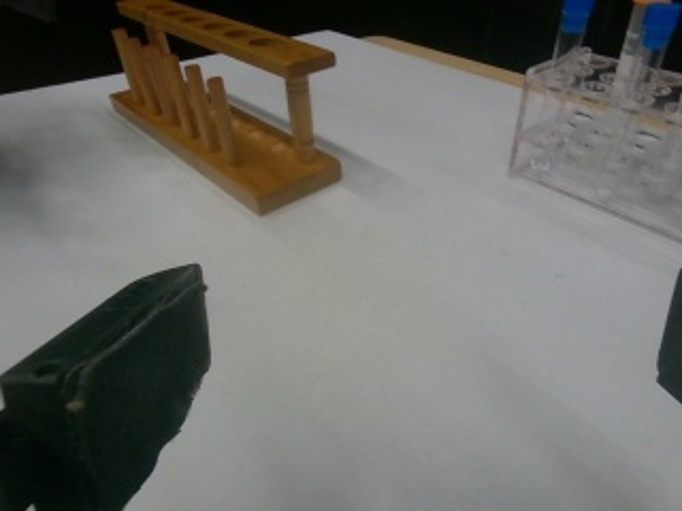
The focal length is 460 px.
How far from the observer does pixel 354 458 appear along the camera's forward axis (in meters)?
0.166

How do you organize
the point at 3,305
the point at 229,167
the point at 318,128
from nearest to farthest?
1. the point at 3,305
2. the point at 229,167
3. the point at 318,128

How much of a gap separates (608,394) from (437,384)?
69 mm

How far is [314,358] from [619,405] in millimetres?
126

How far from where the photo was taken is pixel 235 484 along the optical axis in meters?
0.162

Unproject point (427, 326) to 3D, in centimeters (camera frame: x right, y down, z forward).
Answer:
(4.1, 3.3, 21.4)

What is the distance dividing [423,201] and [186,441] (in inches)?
7.70

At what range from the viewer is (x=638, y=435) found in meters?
0.163

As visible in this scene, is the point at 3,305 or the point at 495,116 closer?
the point at 3,305

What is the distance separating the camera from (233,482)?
163mm

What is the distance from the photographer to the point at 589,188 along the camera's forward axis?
0.295m

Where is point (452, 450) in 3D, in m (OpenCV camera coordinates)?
(0.041, 0.071, 0.165)

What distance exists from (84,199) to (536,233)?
0.290 meters

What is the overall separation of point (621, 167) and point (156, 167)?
12.54 inches

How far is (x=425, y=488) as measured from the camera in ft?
0.511

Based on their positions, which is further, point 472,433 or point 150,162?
point 150,162

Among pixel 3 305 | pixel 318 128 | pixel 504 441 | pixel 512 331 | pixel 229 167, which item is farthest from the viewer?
pixel 318 128

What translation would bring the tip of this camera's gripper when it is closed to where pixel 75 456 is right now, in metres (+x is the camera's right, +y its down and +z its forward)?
(-0.052, 0.018, -0.052)

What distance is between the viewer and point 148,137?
1.293ft

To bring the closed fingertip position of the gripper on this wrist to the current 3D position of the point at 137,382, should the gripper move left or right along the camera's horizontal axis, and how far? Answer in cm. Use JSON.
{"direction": "left", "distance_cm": 4.8}

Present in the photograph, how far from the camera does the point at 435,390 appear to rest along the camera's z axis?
0.186 meters

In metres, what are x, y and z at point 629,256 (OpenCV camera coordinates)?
(0.162, 0.001, 0.245)

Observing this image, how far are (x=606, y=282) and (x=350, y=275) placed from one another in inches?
5.30

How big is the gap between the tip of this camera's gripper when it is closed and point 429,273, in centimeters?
13.5

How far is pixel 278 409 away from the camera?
185mm

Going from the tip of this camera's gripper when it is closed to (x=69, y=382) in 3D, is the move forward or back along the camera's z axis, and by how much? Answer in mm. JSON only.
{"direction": "back", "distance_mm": 53}

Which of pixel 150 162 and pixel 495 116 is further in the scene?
pixel 495 116
